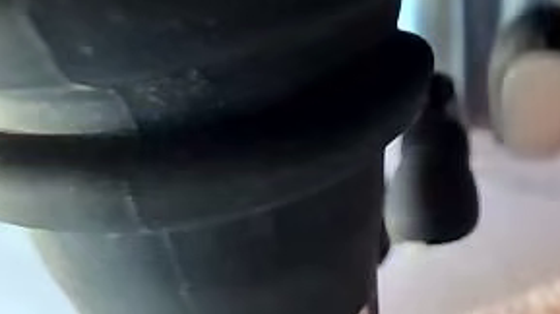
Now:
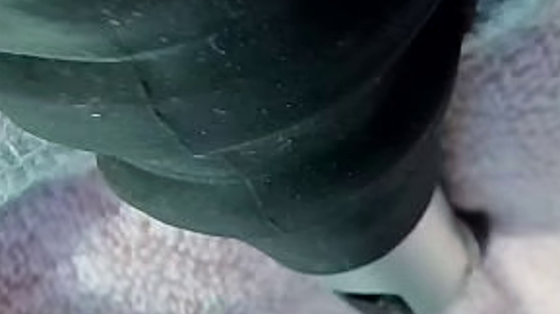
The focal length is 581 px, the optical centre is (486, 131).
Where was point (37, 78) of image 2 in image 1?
moved
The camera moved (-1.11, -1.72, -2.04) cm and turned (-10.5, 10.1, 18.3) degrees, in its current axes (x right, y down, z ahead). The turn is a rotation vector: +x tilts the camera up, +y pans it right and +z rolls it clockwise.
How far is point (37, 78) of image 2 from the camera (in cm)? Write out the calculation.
Same point in image 1: it moved, so can't triangulate
Depth ≈ 5.8 cm
